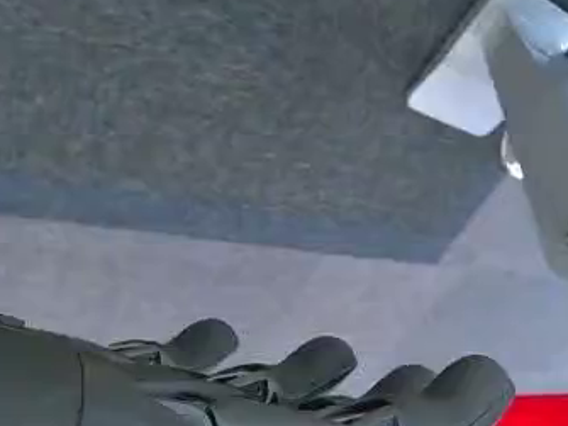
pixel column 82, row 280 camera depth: 1587 millimetres
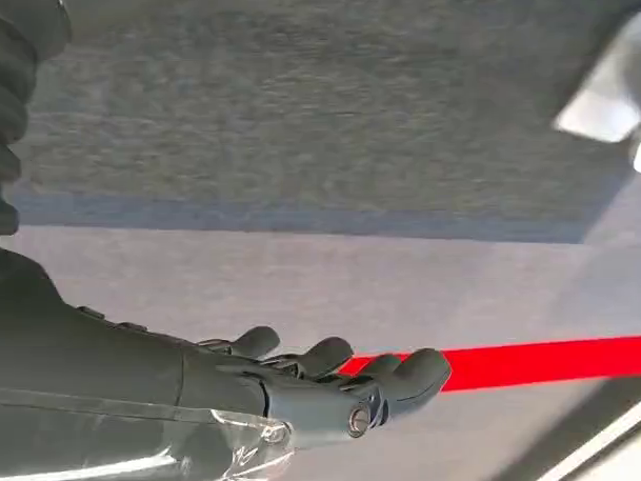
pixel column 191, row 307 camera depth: 1495 millimetres
